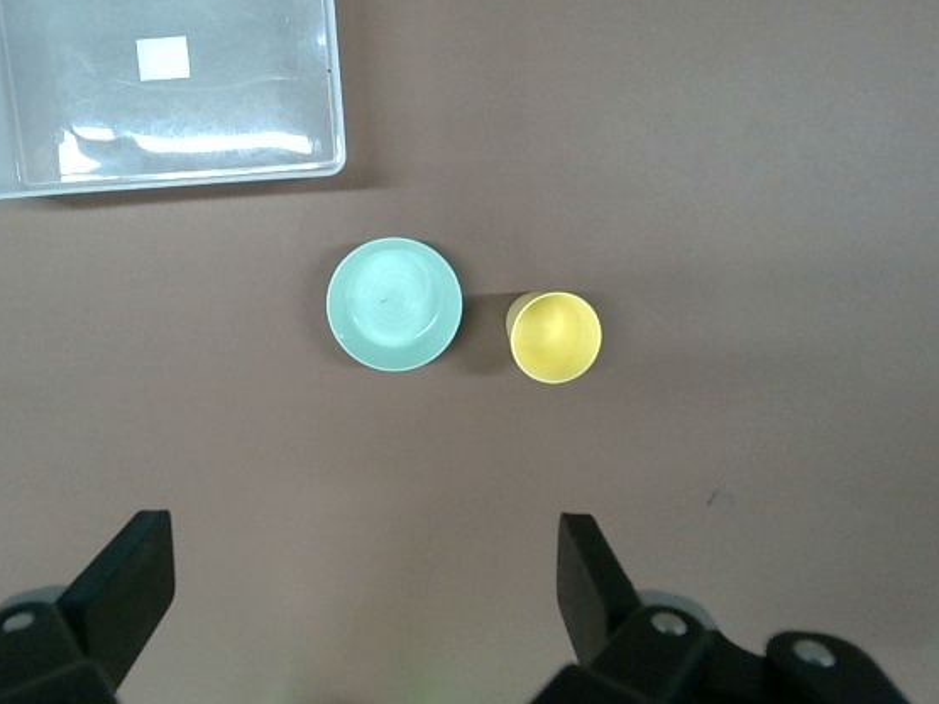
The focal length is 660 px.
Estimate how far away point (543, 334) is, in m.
0.612
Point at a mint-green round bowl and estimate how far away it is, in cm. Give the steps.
Pixel: (395, 290)
Opposite edges: (327, 304), (461, 304)
Apparent size = 461 - 327 = 134 px
Real size ≈ 12.2 cm
Depth = focal length * real size / apparent size = 660 * 12.2 / 134 = 60.1 cm
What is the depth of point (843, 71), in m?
0.596
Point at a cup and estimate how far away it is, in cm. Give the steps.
Pixel: (554, 330)
Opposite edges: (554, 291), (554, 383)
Apparent size = 383 - 291 = 92 px
Real size ≈ 8.1 cm
Depth = focal length * real size / apparent size = 660 * 8.1 / 92 = 58.1 cm
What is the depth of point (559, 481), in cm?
65.2
